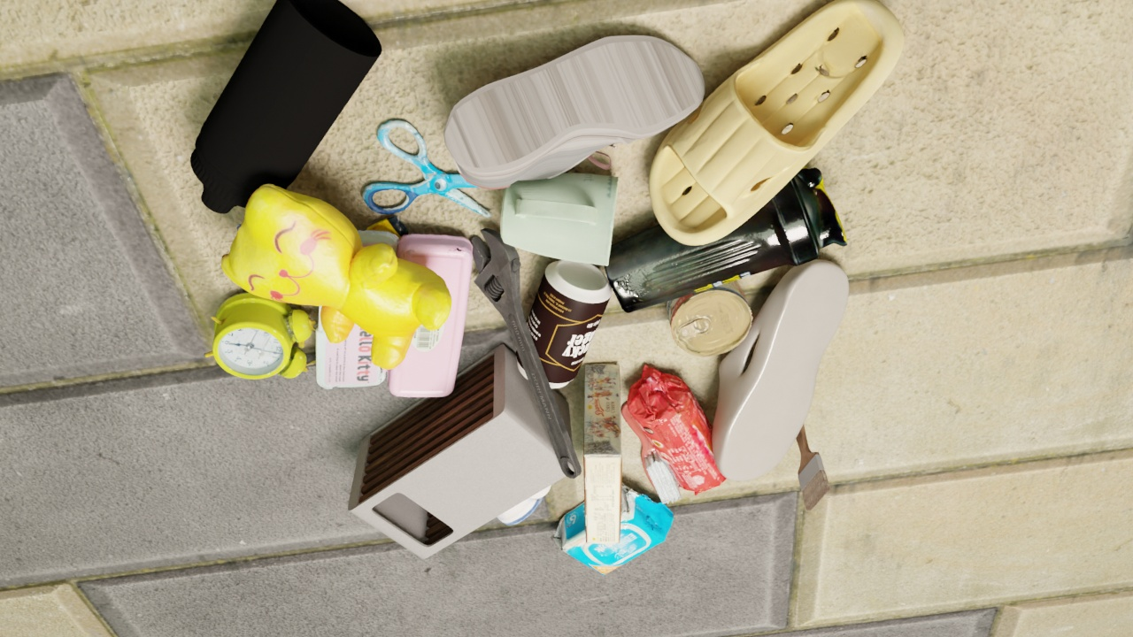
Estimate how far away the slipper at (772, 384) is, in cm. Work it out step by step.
Edge pixels: (814, 260), (735, 480)
Real size parallel to the image plane ≈ 26.0 cm
Size in the image = sqrt((814 - 735)^2 + (480 - 260)^2) = 234 px
Focal length ≈ 810 px
Distance = focal length * real size / size in the image = 810 * 26.0 / 234 = 90.0 cm
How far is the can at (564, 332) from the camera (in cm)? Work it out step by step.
Edge pixels: (601, 269), (550, 388)
Real size parallel to the image plane ≈ 13.5 cm
Size in the image = sqrt((601 - 550)^2 + (388 - 269)^2) = 129 px
Distance = focal length * real size / size in the image = 810 * 13.5 / 129 = 84.8 cm
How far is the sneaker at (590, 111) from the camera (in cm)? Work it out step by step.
Edge pixels: (453, 157), (694, 60)
Real size parallel to the image plane ≈ 23.0 cm
Size in the image = sqrt((694 - 453)^2 + (157 - 60)^2) = 260 px
Distance = focal length * real size / size in the image = 810 * 23.0 / 260 = 71.7 cm
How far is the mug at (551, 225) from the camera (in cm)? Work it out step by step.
Edge pixels: (499, 219), (614, 219)
Real size parallel to the image plane ≈ 10.6 cm
Size in the image = 614 - 499 = 115 px
Distance = focal length * real size / size in the image = 810 * 10.6 / 115 = 74.7 cm
